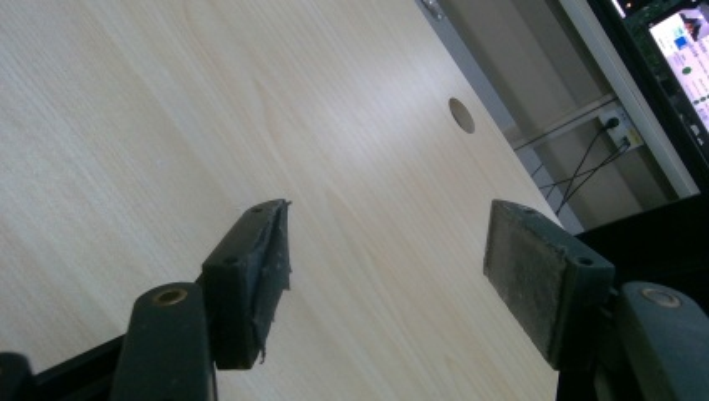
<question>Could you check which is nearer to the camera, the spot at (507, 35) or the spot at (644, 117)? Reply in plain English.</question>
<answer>Of the spot at (507, 35) and the spot at (644, 117), the one in front from the camera's view is the spot at (644, 117).</answer>
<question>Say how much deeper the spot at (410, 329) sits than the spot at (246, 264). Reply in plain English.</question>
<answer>The depth gap between the spot at (246, 264) and the farther spot at (410, 329) is 181 mm.</answer>
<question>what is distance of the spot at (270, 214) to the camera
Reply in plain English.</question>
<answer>The z-distance from the camera to the spot at (270, 214) is 90 mm.</answer>
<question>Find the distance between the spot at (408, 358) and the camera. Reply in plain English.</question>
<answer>The spot at (408, 358) has a depth from the camera of 241 mm.</answer>
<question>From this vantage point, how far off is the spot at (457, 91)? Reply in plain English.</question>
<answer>The spot at (457, 91) has a depth from the camera of 466 mm.</answer>
